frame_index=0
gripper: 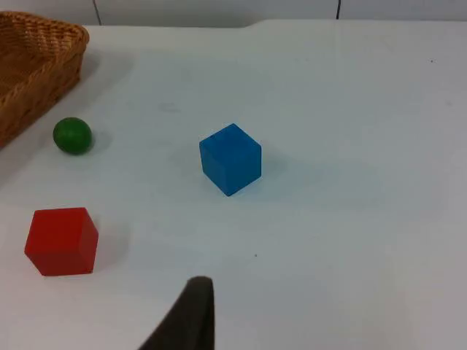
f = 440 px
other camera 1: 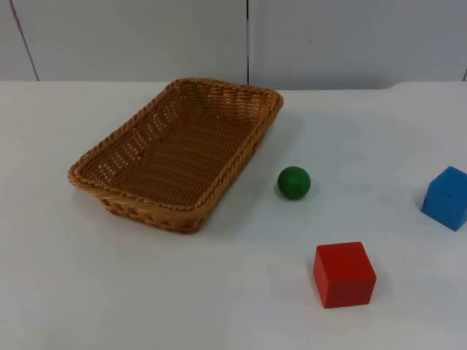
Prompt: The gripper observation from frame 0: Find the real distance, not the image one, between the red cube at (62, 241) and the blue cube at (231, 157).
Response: Approximately 18.3 cm.

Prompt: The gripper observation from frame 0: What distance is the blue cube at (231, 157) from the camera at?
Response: 46.6 cm or so.

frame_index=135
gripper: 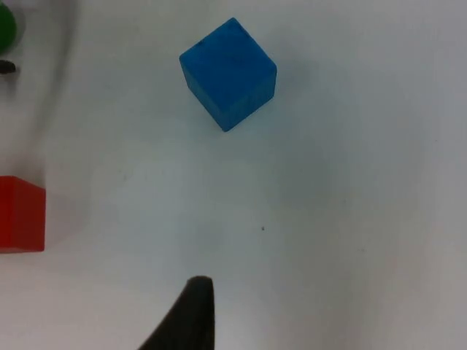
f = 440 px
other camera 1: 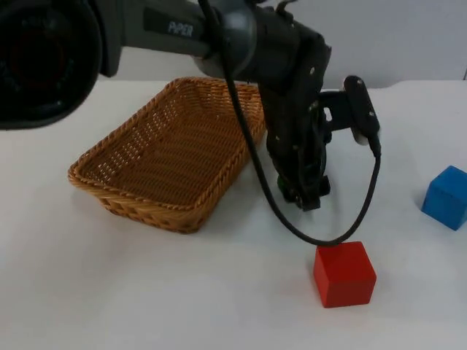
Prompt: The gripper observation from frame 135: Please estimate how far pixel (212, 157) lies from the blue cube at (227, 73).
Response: They're about 7.0 cm apart.

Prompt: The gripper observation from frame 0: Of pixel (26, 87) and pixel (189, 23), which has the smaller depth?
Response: Should be pixel (26, 87).

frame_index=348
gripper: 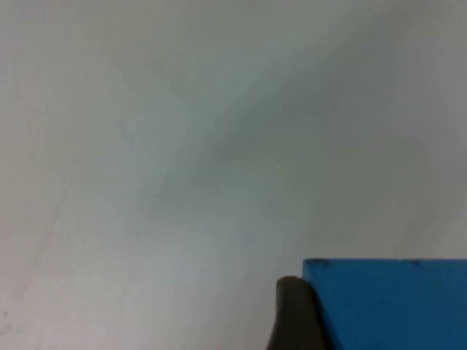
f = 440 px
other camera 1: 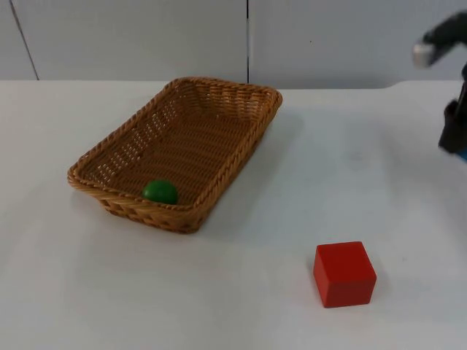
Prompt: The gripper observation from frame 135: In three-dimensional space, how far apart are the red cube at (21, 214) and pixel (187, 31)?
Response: approx 19.4 cm

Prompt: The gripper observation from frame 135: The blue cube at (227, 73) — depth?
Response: 30.5 cm.

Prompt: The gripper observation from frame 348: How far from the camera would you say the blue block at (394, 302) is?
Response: 9.2 cm.

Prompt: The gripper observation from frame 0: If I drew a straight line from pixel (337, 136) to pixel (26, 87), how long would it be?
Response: Straight line: 38.2 cm.

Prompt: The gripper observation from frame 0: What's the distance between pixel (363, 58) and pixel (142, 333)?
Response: Around 49.3 cm, point to point.

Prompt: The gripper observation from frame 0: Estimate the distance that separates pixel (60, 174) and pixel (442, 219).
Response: They're about 43.1 cm apart.

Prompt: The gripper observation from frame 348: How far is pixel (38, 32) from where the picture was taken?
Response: It's about 20.7 cm away.

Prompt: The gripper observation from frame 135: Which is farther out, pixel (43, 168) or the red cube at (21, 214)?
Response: Pixel (43, 168) lies farther out.

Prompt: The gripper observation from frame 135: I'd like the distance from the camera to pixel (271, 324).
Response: It's roughly 31.6 cm from the lens.

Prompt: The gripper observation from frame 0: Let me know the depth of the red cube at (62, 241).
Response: The depth is 40.9 cm.

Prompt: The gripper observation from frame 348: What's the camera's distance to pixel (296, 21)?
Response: It's roughly 22.6 cm from the lens.

